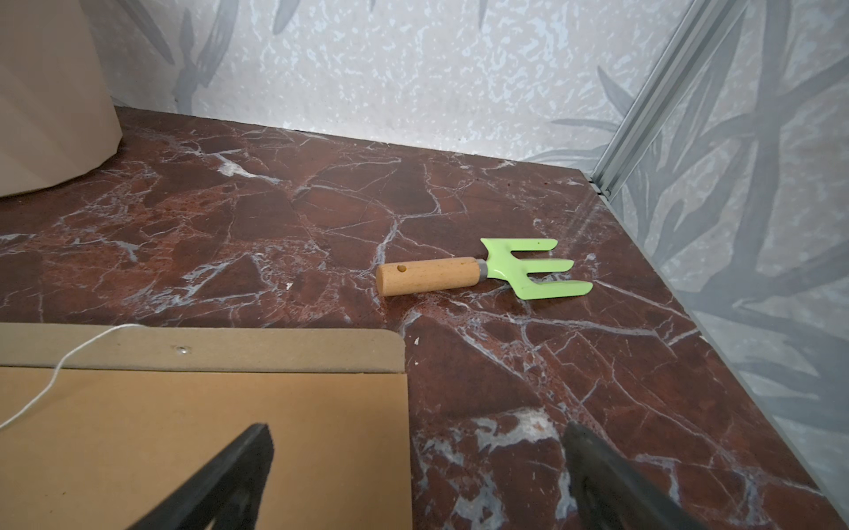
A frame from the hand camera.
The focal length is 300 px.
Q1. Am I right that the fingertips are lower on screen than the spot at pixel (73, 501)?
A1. No.

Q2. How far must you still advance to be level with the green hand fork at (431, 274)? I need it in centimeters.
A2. Looking down the gripper's axis, the fingertips are behind the green hand fork at (431, 274) by 14 centimeters.

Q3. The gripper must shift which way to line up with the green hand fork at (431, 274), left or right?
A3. The side of the gripper that the green hand fork at (431, 274) is on is the right.

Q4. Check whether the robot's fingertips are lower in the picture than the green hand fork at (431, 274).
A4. Yes.

